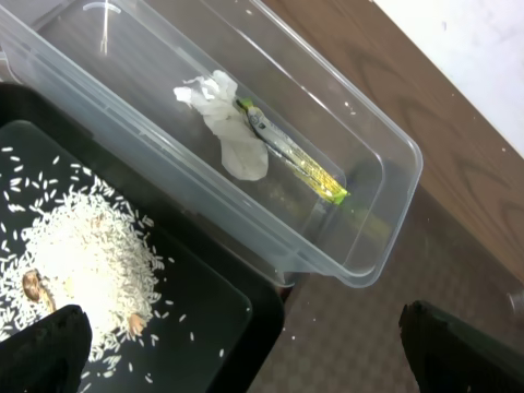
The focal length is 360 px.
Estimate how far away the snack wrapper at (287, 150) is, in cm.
32.0
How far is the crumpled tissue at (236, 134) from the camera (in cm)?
31.8
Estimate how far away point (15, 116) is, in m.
0.267
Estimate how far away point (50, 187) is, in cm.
26.9
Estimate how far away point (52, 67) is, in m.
0.202
